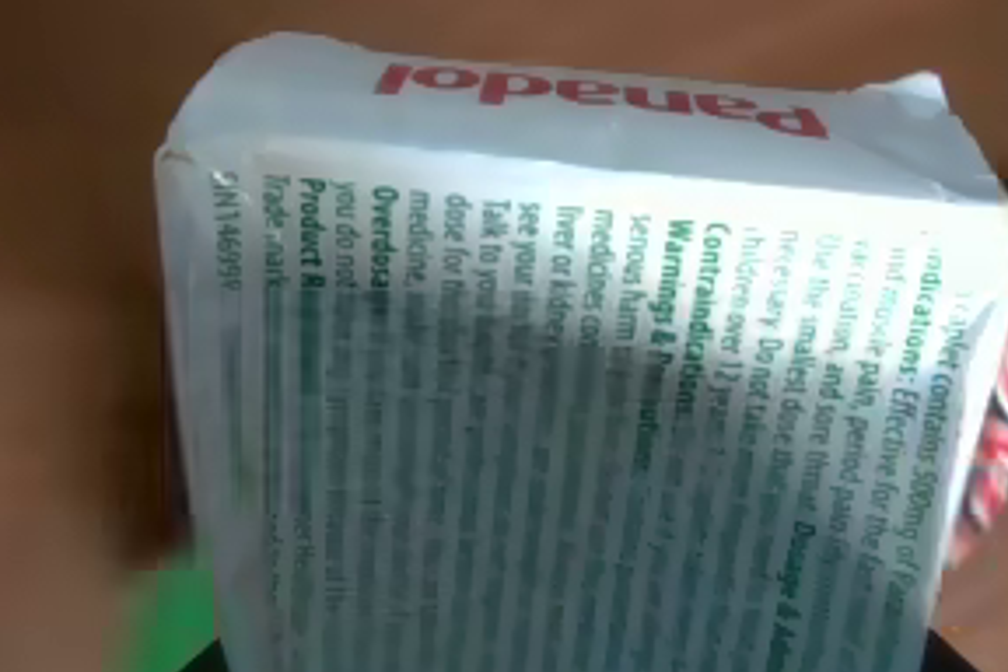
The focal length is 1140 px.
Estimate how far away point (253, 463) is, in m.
0.07
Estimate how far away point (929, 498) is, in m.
0.07
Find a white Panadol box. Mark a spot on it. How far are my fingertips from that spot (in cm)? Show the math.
Where the fingertips would meet: pixel (547, 651), depth ≈ 9.5 cm
White Panadol box: pixel (551, 498), depth ≈ 7.2 cm
Forward = object depth - fingertip depth = 7.2 - 9.5 = -2.3 cm
Right of the fingertips ≈ 0.0 cm
Down from the fingertips ≈ -1.8 cm
Total distance = √(forward² + right² + down²) = √((-2.3)² + 0.0² + (-1.8)²) = 2.9 cm
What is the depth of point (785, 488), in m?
0.07
